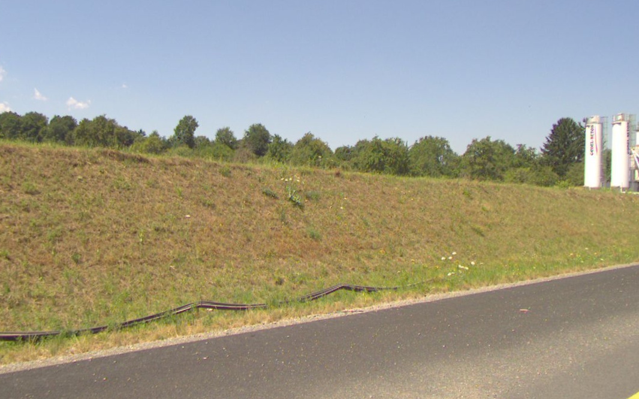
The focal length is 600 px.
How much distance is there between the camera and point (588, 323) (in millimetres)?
8772

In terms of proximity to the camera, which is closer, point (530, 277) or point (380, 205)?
point (530, 277)

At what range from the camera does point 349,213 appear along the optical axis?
60.9 feet

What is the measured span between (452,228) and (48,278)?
15.2 metres

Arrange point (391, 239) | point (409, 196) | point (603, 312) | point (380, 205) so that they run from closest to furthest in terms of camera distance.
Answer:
1. point (603, 312)
2. point (391, 239)
3. point (380, 205)
4. point (409, 196)

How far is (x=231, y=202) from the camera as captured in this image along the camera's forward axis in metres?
15.3

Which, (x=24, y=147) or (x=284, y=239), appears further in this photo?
(x=284, y=239)

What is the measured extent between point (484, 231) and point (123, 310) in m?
16.6

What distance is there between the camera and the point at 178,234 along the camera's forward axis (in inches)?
499

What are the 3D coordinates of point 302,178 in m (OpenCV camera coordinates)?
(-0.59, -0.66, 19.13)

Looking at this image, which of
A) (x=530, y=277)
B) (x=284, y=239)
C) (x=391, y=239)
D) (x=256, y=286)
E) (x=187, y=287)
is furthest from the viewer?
(x=391, y=239)

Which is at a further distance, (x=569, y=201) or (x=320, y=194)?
(x=569, y=201)

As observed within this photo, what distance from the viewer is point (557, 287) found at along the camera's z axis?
1312cm

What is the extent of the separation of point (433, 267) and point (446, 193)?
8317mm

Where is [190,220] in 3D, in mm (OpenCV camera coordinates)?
(-2929, 461, 13283)

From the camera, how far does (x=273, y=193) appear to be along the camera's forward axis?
17.0 metres

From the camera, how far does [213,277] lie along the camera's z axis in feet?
38.6

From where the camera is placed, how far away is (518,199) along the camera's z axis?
2944 cm

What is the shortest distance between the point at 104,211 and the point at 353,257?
6.69 metres

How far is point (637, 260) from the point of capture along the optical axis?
2185 centimetres

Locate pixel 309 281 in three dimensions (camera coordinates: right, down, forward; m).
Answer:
(-0.25, 1.75, 13.25)

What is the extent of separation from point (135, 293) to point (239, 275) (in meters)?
2.73

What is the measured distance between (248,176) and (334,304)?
7586 millimetres
